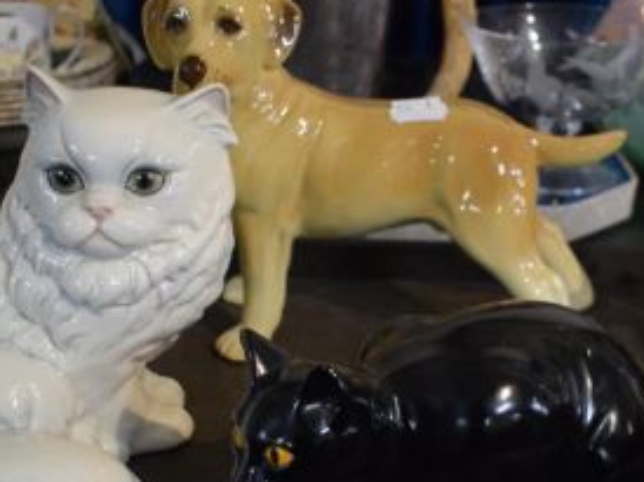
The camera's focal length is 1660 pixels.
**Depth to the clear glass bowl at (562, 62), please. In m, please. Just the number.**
1.018

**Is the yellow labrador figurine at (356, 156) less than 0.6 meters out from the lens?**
No.

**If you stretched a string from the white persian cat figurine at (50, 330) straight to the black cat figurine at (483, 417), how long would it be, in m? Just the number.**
0.189

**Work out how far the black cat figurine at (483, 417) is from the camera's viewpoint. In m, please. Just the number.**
0.691

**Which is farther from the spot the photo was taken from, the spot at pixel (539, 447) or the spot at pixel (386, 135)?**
spot at pixel (386, 135)

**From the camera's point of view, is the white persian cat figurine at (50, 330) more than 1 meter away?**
No.

